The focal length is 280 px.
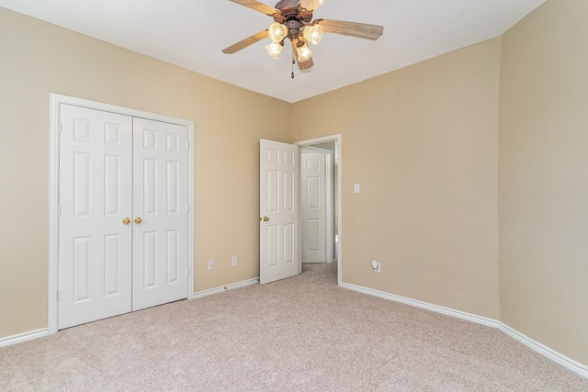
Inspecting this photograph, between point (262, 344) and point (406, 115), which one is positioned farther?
point (406, 115)

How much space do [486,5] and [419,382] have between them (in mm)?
2777

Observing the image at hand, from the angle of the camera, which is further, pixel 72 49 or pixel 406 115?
pixel 406 115

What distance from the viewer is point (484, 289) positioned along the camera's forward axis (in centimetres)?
266

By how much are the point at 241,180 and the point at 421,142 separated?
230cm

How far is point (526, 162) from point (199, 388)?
2.95 metres

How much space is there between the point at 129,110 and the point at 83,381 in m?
2.36

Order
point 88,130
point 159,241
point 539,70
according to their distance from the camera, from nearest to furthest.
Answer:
point 539,70 → point 88,130 → point 159,241

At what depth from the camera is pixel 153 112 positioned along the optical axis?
10.1 feet

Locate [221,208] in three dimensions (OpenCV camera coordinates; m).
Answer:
(-0.94, 0.17, 3.67)

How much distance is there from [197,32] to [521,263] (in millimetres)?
3470

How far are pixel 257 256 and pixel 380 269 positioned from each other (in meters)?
1.70

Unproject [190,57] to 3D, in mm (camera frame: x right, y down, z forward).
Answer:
(-1112, -1493, 3023)

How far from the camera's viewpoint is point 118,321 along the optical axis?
105 inches

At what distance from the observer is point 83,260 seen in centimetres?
262

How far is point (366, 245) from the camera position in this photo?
3572 mm

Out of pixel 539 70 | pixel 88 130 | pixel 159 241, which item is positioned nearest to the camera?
pixel 539 70

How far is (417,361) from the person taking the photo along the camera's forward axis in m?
2.04

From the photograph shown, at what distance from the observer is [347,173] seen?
12.4 ft

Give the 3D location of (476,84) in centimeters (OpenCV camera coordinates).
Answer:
(176, -108, 272)

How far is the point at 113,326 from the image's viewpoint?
8.47ft

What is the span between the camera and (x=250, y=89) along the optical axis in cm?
396
